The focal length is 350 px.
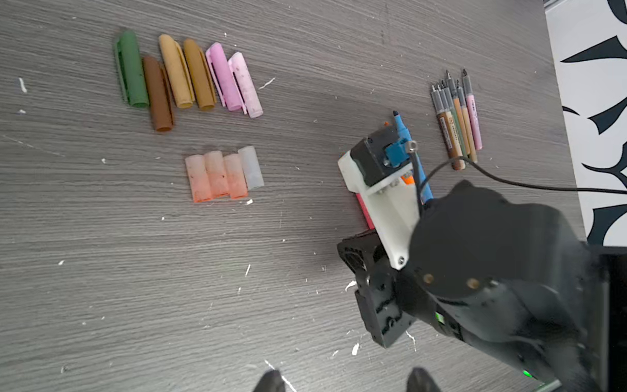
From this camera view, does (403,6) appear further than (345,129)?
Yes

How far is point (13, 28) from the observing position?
0.27 m

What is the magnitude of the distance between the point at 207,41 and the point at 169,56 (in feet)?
0.15

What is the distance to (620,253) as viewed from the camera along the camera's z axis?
176 mm

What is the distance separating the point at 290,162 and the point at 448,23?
37.8cm

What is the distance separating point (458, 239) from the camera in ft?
0.53

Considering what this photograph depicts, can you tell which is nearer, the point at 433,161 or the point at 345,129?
the point at 345,129

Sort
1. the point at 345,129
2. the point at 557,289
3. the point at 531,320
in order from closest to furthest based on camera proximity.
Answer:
1. the point at 557,289
2. the point at 531,320
3. the point at 345,129

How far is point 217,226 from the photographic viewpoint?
314 millimetres

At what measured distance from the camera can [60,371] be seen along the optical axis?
0.819 feet

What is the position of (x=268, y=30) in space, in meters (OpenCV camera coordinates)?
(-0.046, -0.165, 0.374)

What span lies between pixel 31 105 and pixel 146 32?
0.337ft

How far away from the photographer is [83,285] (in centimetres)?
26.3

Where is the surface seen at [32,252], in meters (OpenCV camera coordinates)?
(-0.188, 0.036, 0.253)

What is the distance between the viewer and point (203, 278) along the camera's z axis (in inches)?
11.85

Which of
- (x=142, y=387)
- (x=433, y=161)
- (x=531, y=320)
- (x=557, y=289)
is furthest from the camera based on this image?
(x=433, y=161)

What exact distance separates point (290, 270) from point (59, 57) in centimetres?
24.5

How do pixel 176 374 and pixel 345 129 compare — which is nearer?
pixel 176 374

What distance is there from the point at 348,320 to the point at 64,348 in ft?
0.77

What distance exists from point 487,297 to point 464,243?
25mm

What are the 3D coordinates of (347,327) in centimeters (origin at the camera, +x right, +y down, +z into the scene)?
(3.7, 12.6, 35.8)

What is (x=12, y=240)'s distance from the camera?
9.84 inches

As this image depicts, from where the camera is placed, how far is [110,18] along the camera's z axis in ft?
0.99
